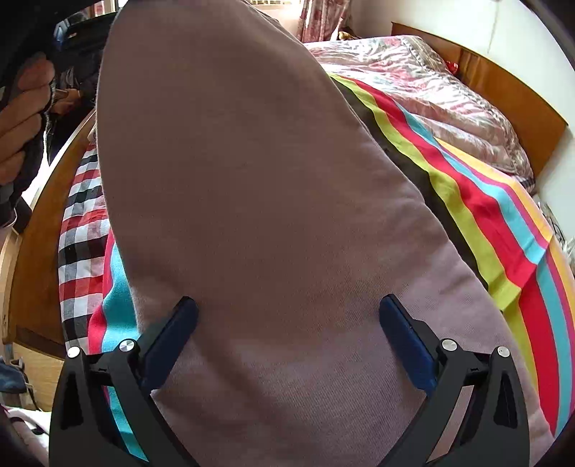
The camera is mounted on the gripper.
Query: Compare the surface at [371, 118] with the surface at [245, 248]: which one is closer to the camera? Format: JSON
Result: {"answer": "surface at [245, 248]"}
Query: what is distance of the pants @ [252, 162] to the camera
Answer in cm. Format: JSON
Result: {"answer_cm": 11.5}
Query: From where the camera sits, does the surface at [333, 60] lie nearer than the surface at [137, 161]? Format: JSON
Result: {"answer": false}
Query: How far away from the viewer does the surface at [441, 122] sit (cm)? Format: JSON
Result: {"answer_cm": 58.3}
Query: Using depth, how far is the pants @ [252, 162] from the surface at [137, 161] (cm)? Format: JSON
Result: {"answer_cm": 6.6}
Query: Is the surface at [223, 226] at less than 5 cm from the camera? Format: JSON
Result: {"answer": false}
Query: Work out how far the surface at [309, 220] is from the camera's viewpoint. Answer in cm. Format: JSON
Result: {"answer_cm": 11.6}
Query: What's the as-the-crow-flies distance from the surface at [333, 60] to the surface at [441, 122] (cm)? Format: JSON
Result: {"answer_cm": 72.1}
